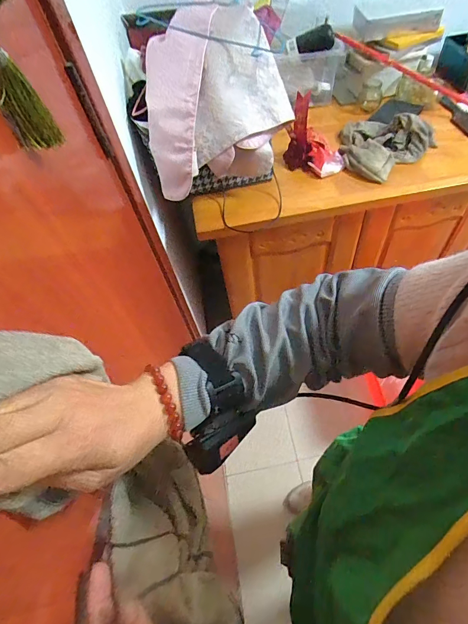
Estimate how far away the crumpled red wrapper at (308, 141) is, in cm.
91.2
